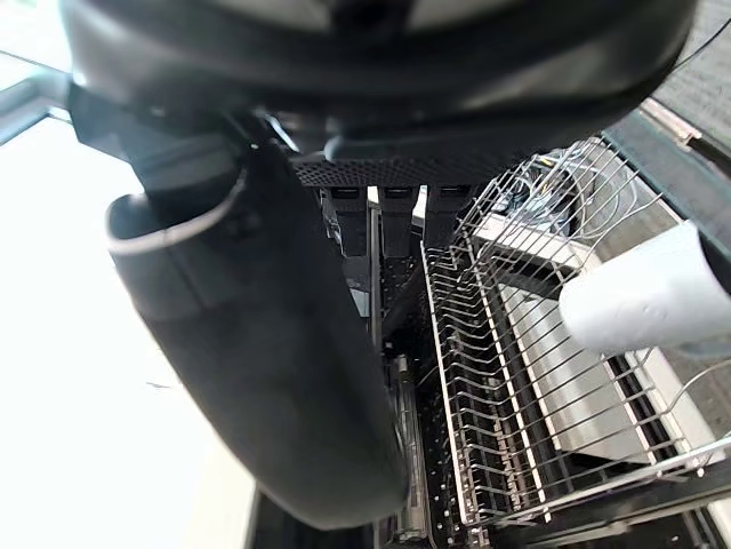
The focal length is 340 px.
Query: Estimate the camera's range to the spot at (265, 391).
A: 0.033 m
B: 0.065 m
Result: B
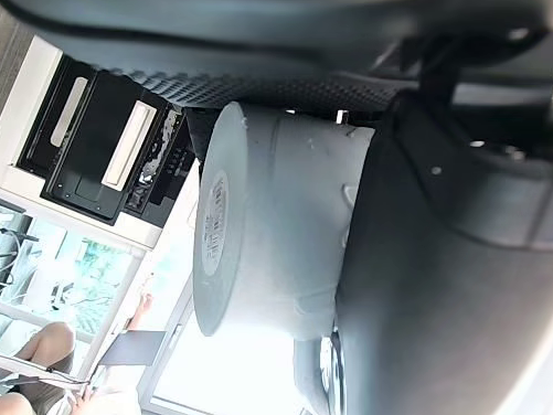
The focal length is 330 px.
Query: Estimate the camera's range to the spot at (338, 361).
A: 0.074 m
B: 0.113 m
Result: A
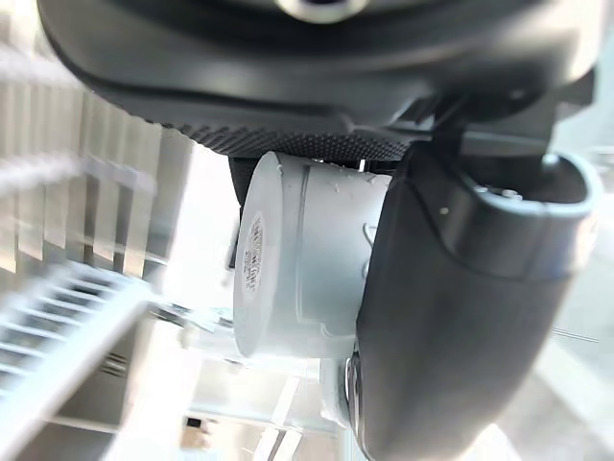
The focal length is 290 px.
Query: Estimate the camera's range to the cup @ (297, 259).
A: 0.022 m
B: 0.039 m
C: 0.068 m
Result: C
